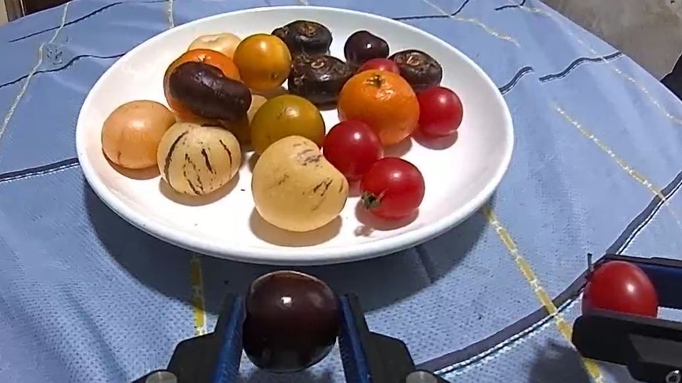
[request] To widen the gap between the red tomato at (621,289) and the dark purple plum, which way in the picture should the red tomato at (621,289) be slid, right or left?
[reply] right
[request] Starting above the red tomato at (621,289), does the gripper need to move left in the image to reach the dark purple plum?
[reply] yes
